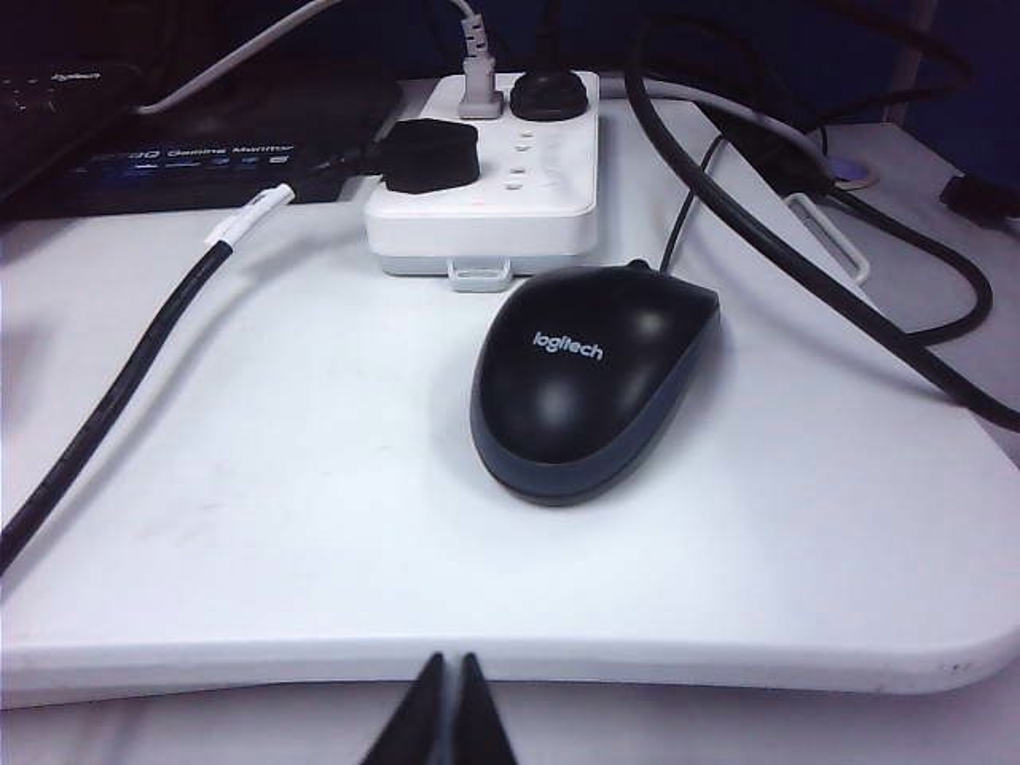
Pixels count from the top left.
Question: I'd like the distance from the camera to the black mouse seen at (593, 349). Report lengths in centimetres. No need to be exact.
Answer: roughly 20 cm

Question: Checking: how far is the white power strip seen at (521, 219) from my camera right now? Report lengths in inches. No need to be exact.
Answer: roughly 11 in

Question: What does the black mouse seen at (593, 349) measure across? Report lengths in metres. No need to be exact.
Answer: roughly 0.06 m

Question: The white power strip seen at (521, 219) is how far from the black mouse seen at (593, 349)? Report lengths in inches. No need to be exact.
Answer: roughly 4 in

